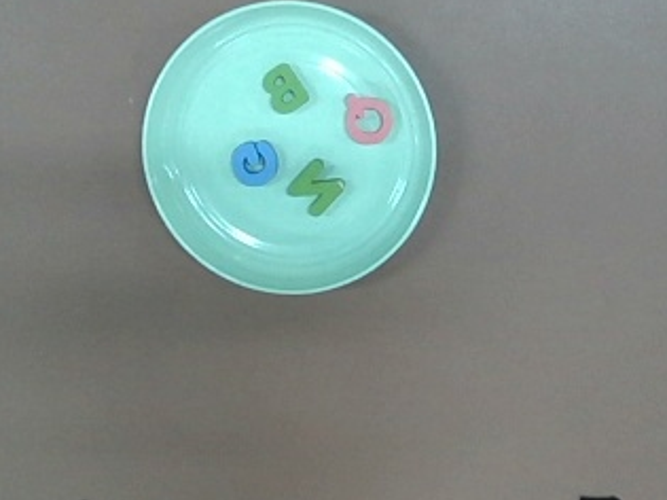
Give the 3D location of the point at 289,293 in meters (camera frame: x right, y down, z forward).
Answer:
(-0.030, 0.030, 0.575)

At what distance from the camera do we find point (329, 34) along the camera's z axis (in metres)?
0.547

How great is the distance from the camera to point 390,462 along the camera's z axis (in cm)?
62.3

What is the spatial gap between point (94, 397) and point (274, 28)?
1.004ft

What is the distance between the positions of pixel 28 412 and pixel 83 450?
5.0cm

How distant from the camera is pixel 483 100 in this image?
0.555 meters

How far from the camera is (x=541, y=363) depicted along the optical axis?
594 millimetres

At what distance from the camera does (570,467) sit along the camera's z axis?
61.0 cm

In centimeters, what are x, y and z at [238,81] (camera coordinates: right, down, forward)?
(-6.5, -11.6, 56.4)

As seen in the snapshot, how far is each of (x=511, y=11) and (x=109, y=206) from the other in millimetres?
314

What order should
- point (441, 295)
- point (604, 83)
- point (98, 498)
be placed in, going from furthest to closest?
point (98, 498)
point (441, 295)
point (604, 83)

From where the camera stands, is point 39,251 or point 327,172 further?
point 39,251

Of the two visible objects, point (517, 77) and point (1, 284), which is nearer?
point (517, 77)

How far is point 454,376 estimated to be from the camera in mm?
603

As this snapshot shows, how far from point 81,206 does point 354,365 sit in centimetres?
22.8

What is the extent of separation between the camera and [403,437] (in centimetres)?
61.8

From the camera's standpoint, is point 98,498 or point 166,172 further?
point 98,498

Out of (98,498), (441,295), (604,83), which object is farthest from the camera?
(98,498)

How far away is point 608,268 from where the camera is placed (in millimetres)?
573

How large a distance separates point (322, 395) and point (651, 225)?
26.8 cm

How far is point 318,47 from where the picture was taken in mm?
553

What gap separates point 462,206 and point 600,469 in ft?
0.742

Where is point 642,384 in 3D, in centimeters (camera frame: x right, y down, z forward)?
(22.7, 9.9, 59.0)
